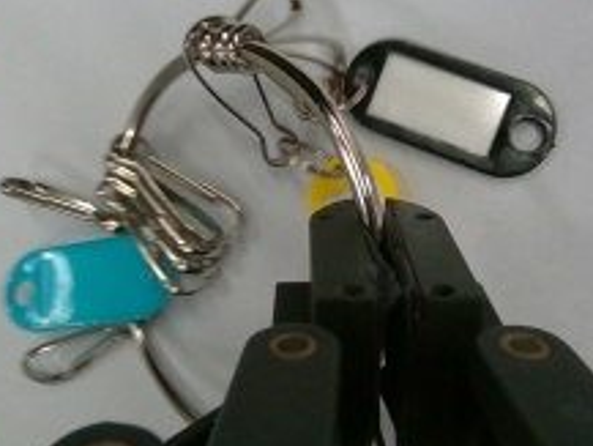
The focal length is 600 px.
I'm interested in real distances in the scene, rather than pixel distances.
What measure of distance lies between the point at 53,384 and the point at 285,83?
0.369 feet

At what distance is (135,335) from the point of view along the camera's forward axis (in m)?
0.161

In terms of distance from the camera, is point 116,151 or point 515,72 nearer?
point 515,72

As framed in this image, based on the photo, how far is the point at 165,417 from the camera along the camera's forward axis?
0.160 meters

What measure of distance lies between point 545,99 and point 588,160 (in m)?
0.016

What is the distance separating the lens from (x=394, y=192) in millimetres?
138

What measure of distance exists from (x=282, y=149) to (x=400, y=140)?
0.030m

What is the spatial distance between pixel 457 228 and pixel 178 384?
0.083 meters

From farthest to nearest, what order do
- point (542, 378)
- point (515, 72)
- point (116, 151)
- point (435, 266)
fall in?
point (116, 151) > point (515, 72) > point (435, 266) > point (542, 378)

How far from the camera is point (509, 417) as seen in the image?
60 millimetres

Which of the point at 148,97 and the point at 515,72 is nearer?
the point at 515,72

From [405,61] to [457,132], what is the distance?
0.020 meters

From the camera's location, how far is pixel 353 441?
0.263 ft

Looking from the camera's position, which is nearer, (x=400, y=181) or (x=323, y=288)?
(x=323, y=288)

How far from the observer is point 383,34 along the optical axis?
0.140 m

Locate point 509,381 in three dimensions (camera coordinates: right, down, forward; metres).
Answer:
(0.023, 0.017, 0.064)

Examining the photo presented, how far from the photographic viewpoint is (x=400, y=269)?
0.300 feet

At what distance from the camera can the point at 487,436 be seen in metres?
0.070

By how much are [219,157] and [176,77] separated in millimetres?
24

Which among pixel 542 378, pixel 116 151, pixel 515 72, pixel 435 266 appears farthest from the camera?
pixel 116 151

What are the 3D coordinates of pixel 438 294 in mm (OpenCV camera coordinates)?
(19, 10, 80)

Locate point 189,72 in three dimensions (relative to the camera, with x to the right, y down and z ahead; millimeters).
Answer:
(-28, -39, 156)

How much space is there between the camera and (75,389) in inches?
6.63
